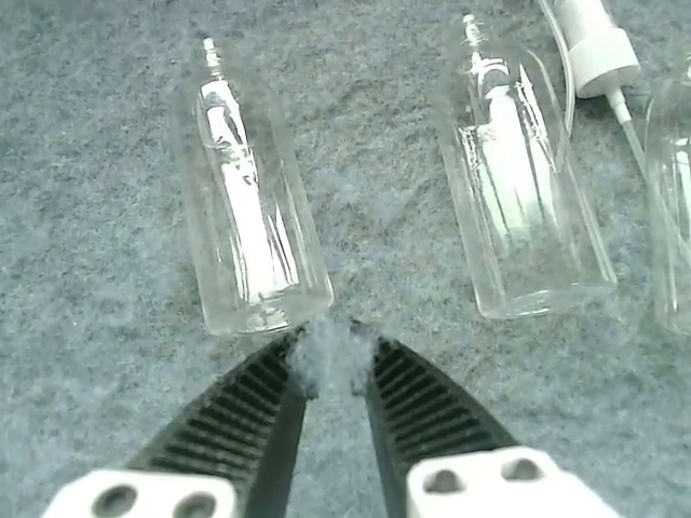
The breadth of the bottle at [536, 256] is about 0.045m.
